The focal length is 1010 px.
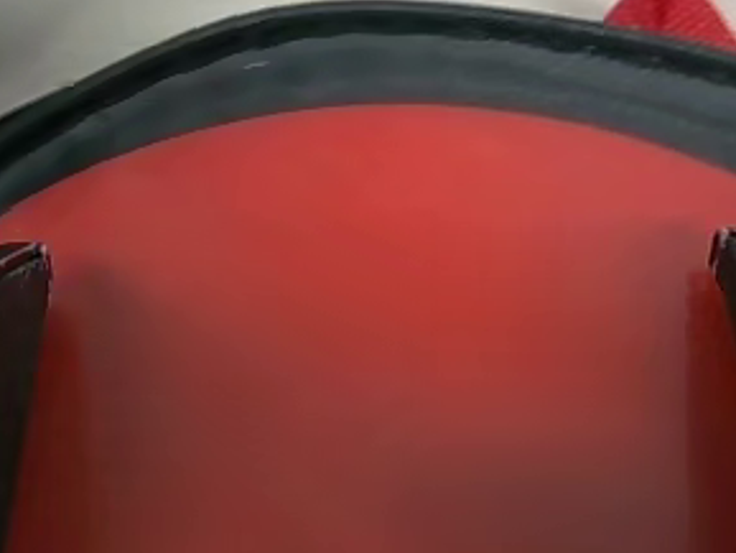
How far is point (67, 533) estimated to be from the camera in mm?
89

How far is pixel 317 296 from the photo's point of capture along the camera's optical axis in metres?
0.103

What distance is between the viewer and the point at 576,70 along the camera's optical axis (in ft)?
0.414

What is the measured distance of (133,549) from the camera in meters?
0.089

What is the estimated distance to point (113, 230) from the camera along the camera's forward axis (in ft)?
0.346

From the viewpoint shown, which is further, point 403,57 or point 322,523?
point 403,57

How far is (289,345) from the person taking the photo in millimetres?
99

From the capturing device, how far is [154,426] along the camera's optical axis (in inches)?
3.72

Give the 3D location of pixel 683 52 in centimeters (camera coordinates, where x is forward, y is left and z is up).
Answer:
(12.9, -3.9, 2.8)

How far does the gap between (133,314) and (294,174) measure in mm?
24

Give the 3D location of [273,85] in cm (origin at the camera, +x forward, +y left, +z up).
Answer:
(12.1, 1.2, 2.3)

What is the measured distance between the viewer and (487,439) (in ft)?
0.318

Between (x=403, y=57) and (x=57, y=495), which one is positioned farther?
(x=403, y=57)

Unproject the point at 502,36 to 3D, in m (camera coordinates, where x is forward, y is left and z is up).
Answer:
(0.129, -0.017, 0.031)

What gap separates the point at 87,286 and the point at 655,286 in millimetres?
59

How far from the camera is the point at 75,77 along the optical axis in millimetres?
135

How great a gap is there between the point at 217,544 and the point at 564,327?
0.040m

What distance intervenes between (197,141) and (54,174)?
0.055ft

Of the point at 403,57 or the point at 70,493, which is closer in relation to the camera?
the point at 70,493

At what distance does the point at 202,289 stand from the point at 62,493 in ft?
0.079
